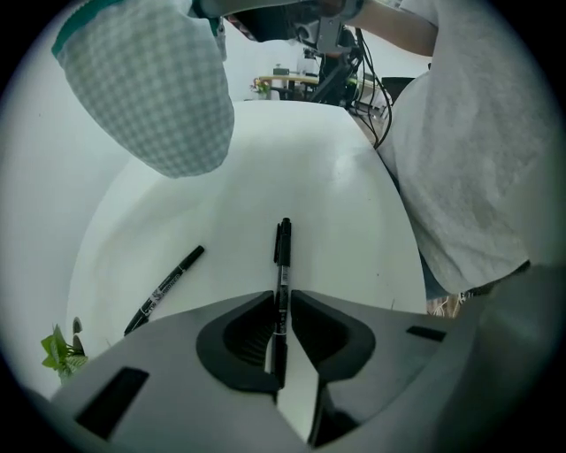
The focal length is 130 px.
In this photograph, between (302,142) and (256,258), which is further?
(302,142)

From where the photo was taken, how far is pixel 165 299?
0.313 feet

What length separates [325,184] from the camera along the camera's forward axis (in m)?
0.156

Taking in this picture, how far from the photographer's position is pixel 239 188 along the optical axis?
0.151 meters

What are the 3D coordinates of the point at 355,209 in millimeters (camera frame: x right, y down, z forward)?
(82, -20, 141)

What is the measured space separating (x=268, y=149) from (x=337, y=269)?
0.187 meters

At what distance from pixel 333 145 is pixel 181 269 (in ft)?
0.877

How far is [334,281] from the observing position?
10.8cm

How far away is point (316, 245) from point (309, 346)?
0.083 meters

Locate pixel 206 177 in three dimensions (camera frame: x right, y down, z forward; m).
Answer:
(-0.102, -0.066, 0.159)

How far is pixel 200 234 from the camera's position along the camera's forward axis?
125 millimetres

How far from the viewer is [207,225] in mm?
129

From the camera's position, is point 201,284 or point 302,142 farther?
point 302,142

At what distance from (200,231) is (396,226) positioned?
8.78 inches

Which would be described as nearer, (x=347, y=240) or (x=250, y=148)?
(x=347, y=240)

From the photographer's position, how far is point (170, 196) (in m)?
0.146

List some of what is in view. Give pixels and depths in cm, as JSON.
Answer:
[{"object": "held pen", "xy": [283, 253], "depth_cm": 11.2}]

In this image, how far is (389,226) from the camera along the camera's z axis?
132 mm
